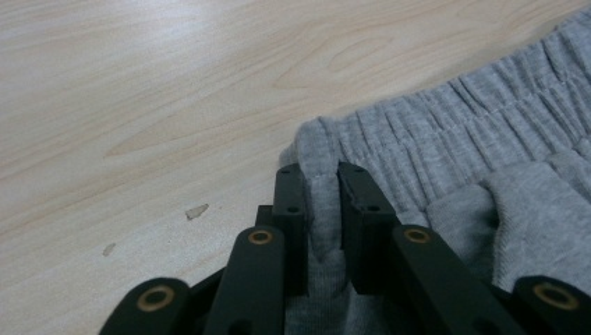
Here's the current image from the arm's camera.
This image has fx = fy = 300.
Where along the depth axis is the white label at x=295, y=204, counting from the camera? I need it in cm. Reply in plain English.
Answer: There isn't a white label in this view.
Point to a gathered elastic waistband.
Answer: x=448, y=126
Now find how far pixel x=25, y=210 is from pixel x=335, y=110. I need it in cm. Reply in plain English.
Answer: Around 12.9 cm, point to point.
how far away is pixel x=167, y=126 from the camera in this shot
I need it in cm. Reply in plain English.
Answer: Its depth is about 12.9 cm.
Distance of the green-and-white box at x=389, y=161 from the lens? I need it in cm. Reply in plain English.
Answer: I don't see any green-and-white box in this image.
